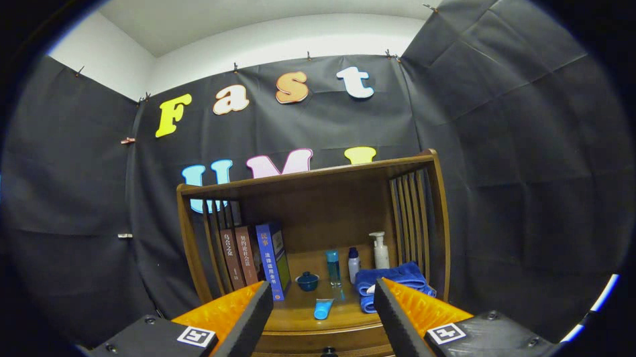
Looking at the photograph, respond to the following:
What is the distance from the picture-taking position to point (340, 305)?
47.2 cm

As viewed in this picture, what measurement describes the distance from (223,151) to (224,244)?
0.809 m

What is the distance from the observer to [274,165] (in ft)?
3.859

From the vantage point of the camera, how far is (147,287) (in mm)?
859

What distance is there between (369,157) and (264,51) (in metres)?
1.306

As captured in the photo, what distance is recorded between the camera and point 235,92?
1.292m

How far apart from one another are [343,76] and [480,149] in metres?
1.008

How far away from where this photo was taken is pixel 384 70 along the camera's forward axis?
1.368 m

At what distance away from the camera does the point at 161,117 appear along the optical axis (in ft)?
3.936

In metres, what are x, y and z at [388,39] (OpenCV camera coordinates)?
(0.611, -1.449, 1.516)

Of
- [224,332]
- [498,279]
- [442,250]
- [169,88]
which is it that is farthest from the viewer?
[169,88]

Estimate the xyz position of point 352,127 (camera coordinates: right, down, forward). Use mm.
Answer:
(199, -343, 1239)

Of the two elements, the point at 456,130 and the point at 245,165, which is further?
the point at 245,165

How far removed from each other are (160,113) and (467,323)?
5.803ft

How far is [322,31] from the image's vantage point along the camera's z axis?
61.00 inches

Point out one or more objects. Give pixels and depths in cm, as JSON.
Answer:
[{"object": "closed drawer", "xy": [327, 348], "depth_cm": 33.1}, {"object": "wooden cabinet", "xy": [303, 324], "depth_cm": 38.8}]

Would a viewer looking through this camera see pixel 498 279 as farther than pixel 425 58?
No

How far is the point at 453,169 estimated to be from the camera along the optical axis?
0.950 meters
